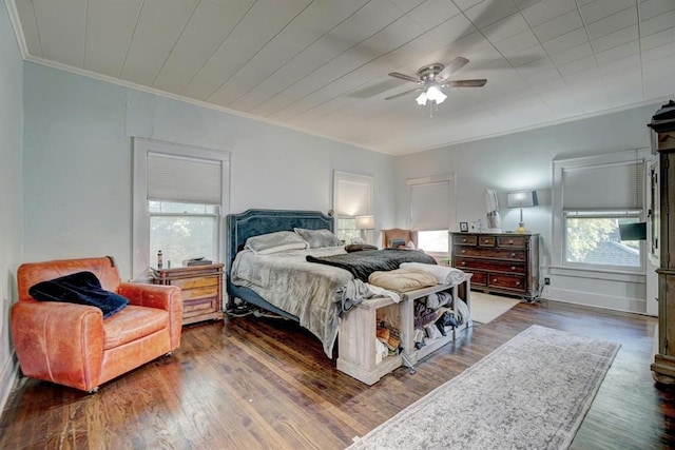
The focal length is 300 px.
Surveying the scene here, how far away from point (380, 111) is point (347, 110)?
0.46 metres

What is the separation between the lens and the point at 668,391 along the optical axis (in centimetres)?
214

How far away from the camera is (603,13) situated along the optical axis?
2.19 metres

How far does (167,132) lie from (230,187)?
1.00 meters

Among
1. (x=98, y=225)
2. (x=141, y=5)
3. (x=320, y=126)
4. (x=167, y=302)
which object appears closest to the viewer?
(x=141, y=5)

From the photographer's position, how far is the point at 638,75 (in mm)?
3172

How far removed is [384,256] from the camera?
135 inches

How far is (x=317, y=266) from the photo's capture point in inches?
114

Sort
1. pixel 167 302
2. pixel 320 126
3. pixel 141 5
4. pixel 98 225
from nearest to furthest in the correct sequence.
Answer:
pixel 141 5
pixel 167 302
pixel 98 225
pixel 320 126

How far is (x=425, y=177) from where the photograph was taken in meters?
6.38

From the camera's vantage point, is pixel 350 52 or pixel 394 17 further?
pixel 350 52

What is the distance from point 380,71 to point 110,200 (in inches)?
127

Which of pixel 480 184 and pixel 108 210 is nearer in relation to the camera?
pixel 108 210

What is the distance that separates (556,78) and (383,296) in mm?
3069

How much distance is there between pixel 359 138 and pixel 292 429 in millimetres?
4778

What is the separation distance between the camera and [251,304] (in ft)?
12.9

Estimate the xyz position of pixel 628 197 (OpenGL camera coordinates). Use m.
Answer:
(4.01, 0.38, -4.11)

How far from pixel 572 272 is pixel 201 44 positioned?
5667mm

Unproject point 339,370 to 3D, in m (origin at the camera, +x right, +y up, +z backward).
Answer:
(0.01, -1.21, -2.46)

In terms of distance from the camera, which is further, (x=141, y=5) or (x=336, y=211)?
(x=336, y=211)

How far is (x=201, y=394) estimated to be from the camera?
83.3 inches

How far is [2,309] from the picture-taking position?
2080 millimetres

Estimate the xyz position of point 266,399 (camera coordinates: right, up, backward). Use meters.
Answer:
(-0.49, -1.21, -2.06)
